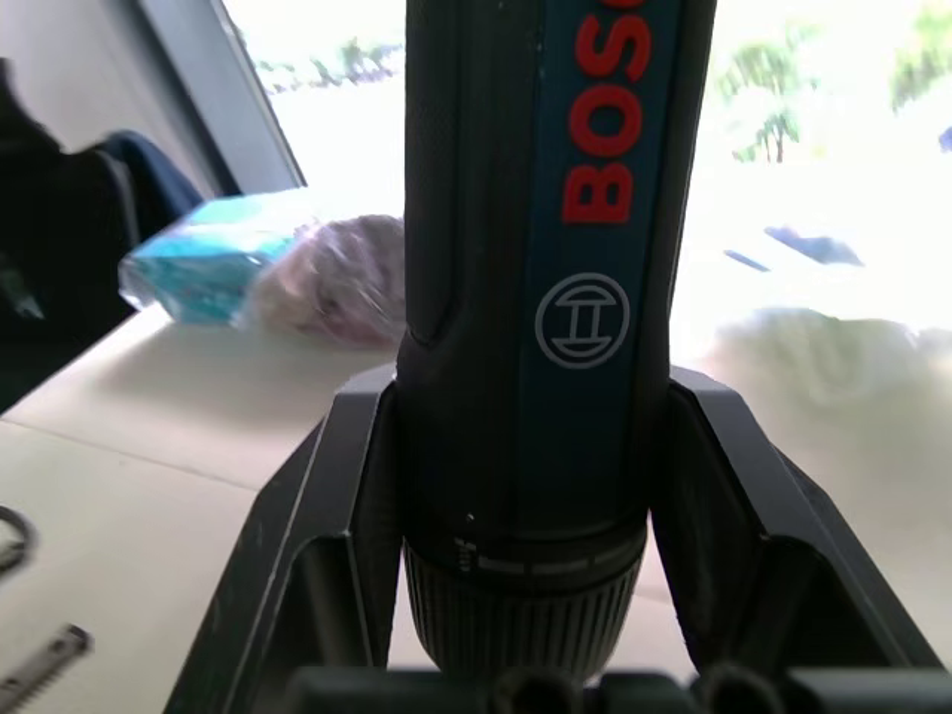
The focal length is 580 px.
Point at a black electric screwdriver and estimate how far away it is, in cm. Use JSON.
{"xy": [554, 110], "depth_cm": 5.8}
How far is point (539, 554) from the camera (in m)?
0.075
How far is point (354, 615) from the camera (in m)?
0.062
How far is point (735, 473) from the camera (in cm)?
6.4
